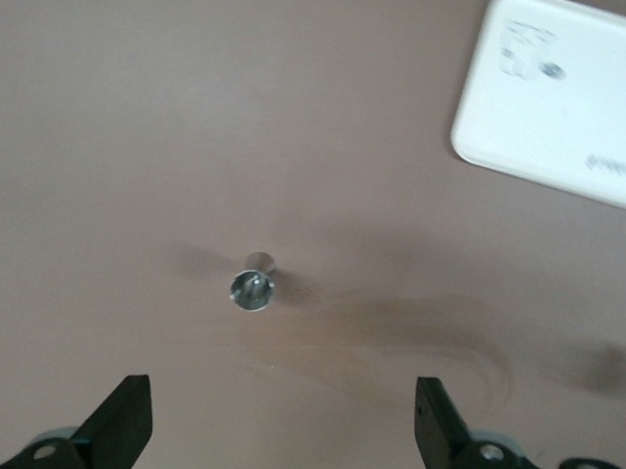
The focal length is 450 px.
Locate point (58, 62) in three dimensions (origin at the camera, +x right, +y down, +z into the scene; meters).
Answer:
(-0.322, -0.219, 0.564)

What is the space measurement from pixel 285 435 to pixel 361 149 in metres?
0.43

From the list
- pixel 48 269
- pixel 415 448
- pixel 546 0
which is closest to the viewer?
pixel 546 0

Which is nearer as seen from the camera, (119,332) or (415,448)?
(119,332)

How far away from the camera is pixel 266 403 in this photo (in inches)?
25.63

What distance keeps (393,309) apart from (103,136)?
17.77 inches

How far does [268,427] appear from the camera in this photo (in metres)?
0.66

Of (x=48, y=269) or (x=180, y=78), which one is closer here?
(x=180, y=78)

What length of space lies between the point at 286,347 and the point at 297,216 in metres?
0.19

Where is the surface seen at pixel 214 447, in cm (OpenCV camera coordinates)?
(-14.6, 31.5, 66.1)

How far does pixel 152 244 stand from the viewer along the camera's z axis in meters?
0.61

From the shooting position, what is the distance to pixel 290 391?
0.65 m

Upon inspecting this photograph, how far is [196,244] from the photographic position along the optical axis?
609 millimetres

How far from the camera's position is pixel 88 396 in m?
0.64

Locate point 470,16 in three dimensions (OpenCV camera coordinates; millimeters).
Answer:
(200, -276, 567)

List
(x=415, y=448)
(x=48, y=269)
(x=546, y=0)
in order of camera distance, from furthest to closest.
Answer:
1. (x=415, y=448)
2. (x=48, y=269)
3. (x=546, y=0)

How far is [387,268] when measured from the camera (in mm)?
620

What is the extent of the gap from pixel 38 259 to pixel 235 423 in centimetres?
35.8

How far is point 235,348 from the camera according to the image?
2.086 feet

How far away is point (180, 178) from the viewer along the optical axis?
23.36 inches

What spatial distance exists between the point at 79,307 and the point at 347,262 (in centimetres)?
37.7

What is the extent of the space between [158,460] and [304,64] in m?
0.60
